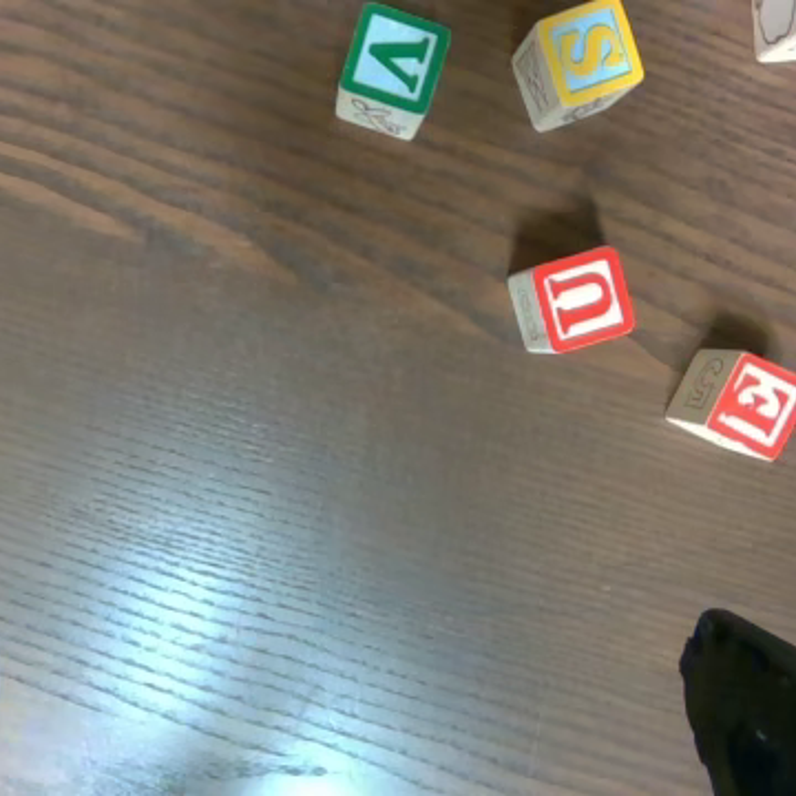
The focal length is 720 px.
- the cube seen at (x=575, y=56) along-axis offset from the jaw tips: 190 mm
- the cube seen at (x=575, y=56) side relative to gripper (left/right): right
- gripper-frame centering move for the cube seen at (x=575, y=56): right by 80 mm / up by 70 mm
